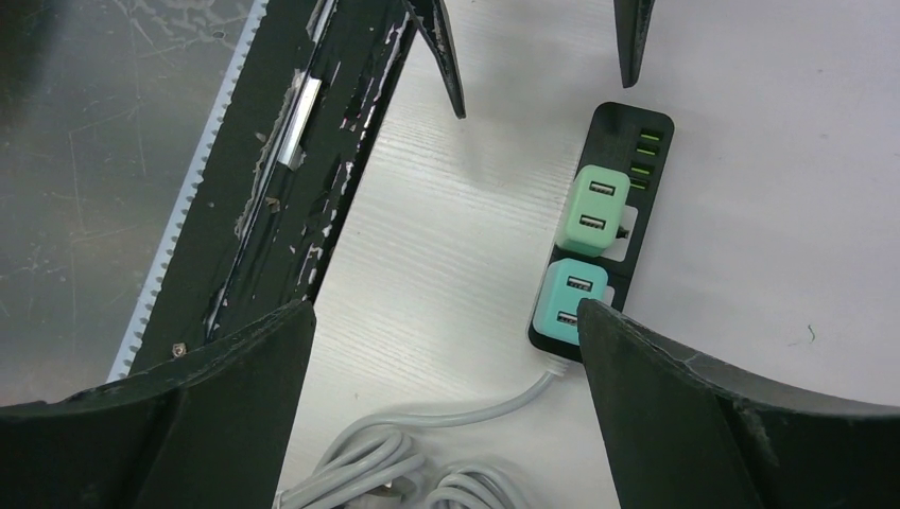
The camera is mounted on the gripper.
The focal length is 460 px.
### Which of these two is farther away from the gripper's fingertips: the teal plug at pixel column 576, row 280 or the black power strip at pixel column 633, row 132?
the black power strip

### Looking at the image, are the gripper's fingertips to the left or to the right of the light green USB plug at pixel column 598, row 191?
left

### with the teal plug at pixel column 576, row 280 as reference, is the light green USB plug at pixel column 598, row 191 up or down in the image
up

